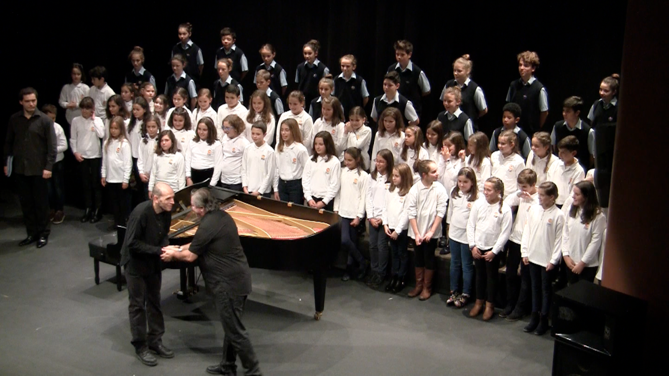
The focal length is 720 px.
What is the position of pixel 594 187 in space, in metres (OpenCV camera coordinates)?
(2.16, -0.01, 5.99)

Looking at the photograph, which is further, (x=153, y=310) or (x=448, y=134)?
(x=448, y=134)

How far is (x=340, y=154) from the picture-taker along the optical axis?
7930mm

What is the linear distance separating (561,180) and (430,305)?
1713 mm

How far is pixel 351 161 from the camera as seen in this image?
739cm

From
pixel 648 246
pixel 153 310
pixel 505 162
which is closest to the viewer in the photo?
pixel 648 246

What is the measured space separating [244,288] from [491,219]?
8.13 feet

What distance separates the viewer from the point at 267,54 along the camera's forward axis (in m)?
9.20

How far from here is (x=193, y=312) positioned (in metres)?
6.75

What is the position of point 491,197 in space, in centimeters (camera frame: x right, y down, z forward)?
(142, 9, 651)

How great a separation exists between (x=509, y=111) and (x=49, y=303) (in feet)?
15.8

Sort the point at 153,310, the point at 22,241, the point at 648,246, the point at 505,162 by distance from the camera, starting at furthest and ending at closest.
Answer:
the point at 22,241
the point at 505,162
the point at 153,310
the point at 648,246

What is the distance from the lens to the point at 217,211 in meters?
5.32

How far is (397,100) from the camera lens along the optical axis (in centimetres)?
789

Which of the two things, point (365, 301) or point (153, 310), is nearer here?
point (153, 310)

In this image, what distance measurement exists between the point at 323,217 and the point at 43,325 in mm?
2676

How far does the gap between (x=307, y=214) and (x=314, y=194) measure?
1034 millimetres

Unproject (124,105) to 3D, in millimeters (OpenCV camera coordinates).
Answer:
(-2591, -1018, 8883)

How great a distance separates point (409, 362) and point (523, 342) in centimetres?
109

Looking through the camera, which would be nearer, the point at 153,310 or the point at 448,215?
the point at 153,310

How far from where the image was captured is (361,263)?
7.61 meters

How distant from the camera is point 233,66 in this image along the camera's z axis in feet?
31.7

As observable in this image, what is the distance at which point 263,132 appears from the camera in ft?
25.6
